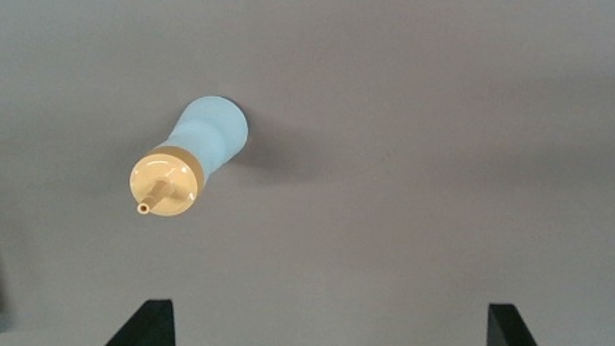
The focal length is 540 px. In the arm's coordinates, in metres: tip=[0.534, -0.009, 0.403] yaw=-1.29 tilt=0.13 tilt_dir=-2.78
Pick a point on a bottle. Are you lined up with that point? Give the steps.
Bottle: at (208, 135)
Going straight down, the gripper lands at: (351, 81)
Gap right in the image ≈ -0.127 m
Gap up in the image ≈ -0.032 m
Image right, in the arm's axes = (cos(yaw), sin(yaw)) = (cos(-1.29), sin(-1.29)) = (0.277, -0.961)
Image up, in the arm's axes = (-sin(yaw), cos(yaw)) = (0.961, 0.277)
Move = gap right × image right + gap up × image up = -0.127 × (0.277, -0.961) + (-0.032) × (0.961, 0.277) = (-0.066, 0.113) m
New position = tip + move = (0.534, -0.009) + (-0.066, 0.113) = (0.468, 0.104) m
Distance to move = √((-0.066)² + 0.113²) = 0.131 m
Lined up (within 0.02 m)? 0.131 ≥ 0.02, so no
